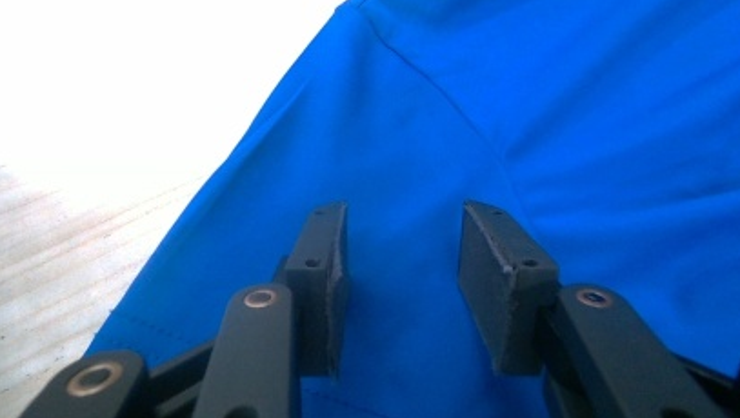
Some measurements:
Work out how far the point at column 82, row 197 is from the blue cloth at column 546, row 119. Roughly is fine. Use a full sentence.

Measured in 3D, the distance from the point at column 82, row 197 to the blue cloth at column 546, row 119 is 156mm.

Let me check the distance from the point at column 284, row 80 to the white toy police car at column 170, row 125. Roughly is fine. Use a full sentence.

I don't see the white toy police car anywhere in the frame.

